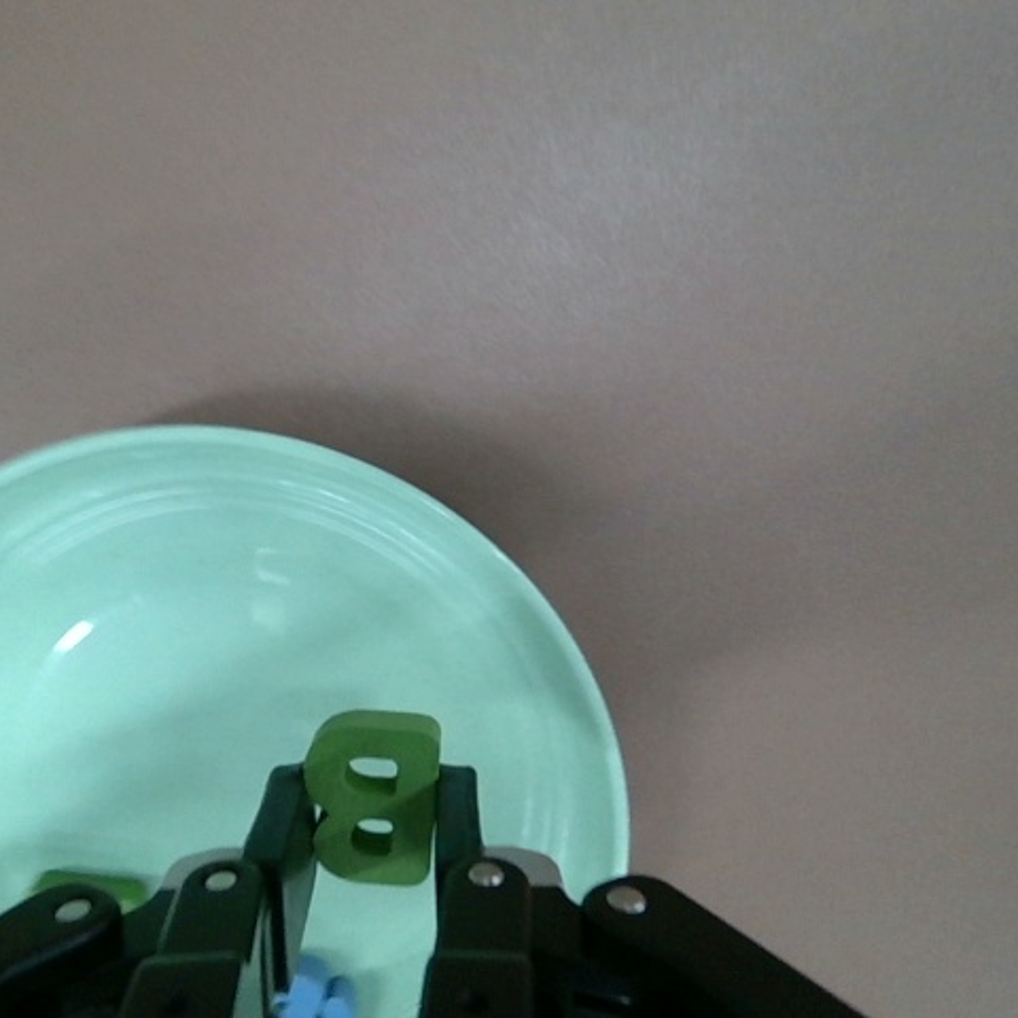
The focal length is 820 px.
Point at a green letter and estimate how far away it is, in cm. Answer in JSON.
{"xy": [370, 794], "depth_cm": 14.7}
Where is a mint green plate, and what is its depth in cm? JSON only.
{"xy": [62, 635], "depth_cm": 20.6}
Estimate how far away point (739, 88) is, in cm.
18.5
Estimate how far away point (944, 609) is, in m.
0.205
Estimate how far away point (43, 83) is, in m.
0.188
